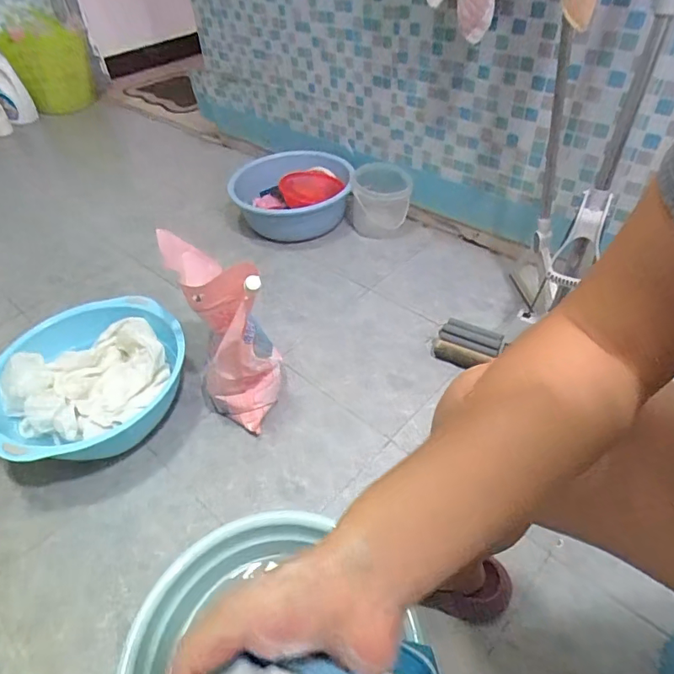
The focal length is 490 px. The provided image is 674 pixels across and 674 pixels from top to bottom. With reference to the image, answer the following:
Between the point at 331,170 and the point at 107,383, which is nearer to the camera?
the point at 107,383

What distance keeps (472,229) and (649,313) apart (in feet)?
3.39

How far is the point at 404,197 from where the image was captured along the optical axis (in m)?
1.31

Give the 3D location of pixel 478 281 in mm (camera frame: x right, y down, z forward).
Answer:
(342, -134, 1191)

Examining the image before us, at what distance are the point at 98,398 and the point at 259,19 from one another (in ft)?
3.84

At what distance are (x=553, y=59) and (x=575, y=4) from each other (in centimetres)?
20.8

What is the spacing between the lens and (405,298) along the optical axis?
118.2 cm

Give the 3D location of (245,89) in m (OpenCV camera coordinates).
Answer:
(-0.305, -0.825, 1.641)

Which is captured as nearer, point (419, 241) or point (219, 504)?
point (219, 504)

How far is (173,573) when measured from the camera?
60.8cm

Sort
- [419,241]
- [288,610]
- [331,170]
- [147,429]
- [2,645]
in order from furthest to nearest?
[331,170] > [419,241] > [147,429] > [2,645] > [288,610]

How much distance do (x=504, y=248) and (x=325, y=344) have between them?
52.2cm

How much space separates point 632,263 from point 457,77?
0.93 meters

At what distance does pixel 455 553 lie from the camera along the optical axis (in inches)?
10.02

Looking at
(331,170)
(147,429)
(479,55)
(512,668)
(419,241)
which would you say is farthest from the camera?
(331,170)

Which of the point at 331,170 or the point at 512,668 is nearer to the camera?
the point at 512,668

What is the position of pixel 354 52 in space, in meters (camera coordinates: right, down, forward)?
(0.043, -0.710, 1.228)

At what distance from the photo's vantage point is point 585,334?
11.52 inches

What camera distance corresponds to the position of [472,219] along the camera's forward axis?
1256mm

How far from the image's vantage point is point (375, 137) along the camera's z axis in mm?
1366

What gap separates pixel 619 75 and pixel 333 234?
0.74 metres

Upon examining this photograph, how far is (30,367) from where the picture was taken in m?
0.91

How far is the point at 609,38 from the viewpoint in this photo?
85.2 cm
